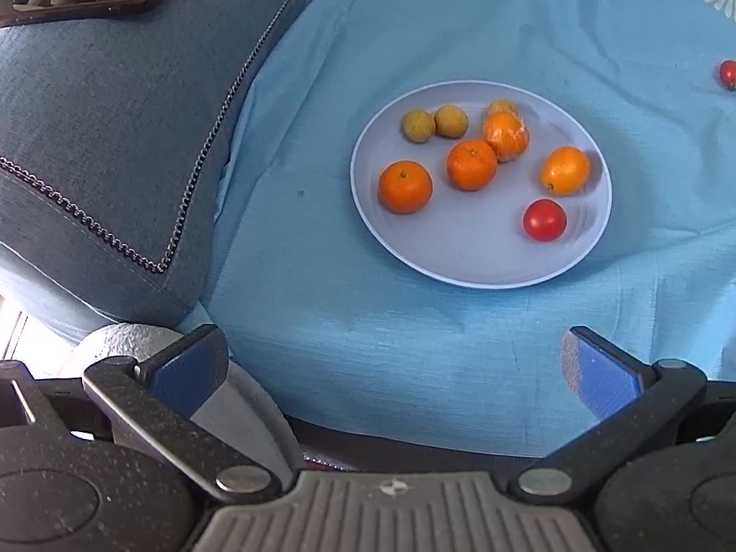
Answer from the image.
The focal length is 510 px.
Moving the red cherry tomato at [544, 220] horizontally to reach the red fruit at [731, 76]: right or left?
Right.
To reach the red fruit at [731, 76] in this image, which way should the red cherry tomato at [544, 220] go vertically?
Up.
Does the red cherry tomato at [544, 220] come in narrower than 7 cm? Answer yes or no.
Yes.
